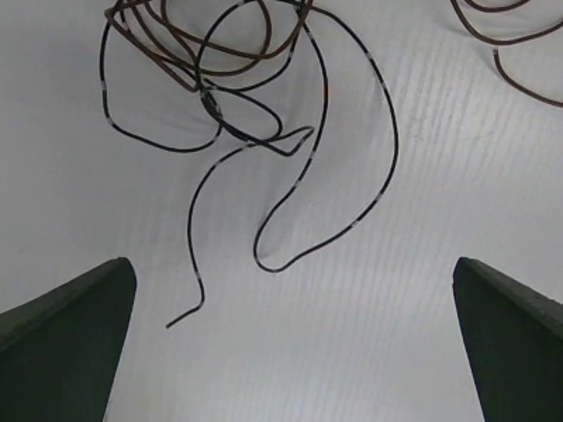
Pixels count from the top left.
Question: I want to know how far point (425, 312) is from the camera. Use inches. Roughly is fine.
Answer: 10 in.

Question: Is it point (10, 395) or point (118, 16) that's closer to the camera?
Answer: Point (10, 395).

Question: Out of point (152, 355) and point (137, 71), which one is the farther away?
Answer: Point (152, 355).

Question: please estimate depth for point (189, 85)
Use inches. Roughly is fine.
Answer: 9 in.

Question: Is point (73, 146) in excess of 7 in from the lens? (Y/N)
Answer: Y.

